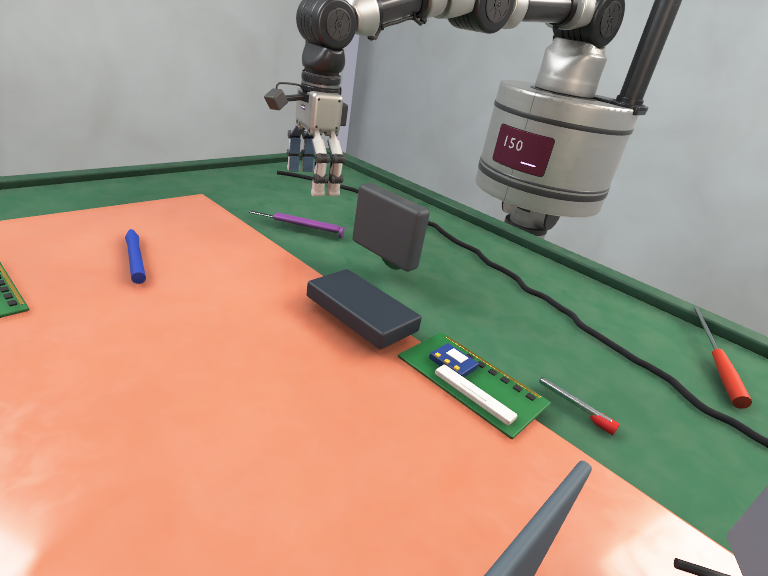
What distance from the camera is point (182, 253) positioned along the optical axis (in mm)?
745

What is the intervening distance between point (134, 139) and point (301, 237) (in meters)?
1.742

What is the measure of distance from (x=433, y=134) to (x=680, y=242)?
1.464m

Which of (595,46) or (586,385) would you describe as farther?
(595,46)

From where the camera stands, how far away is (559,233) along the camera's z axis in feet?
8.196

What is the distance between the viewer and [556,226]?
250.0 cm

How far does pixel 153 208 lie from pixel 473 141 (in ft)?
7.119

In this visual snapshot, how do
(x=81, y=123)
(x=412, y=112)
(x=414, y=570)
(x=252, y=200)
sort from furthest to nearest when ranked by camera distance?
(x=412, y=112) > (x=81, y=123) > (x=252, y=200) > (x=414, y=570)

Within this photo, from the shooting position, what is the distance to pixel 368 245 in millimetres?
764

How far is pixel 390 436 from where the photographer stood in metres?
0.487

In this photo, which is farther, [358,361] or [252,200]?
[252,200]

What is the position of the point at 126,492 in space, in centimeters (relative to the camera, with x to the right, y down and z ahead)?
(-21.0, 16.7, 39.1)

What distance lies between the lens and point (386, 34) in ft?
9.638

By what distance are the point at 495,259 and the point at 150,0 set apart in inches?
77.30

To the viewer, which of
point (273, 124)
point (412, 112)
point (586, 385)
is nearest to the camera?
point (586, 385)

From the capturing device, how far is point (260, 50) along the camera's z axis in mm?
2435

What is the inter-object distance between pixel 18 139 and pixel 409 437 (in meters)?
2.165

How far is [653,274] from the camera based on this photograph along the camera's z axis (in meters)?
2.232

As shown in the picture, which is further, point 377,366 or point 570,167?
point 570,167

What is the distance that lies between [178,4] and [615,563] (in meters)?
2.478

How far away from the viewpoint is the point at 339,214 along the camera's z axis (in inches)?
40.25

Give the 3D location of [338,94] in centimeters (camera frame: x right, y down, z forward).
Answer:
(-7.3, -31.1, 77.0)

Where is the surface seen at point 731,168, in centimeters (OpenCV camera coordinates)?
(139.8, -48.1, 192.6)
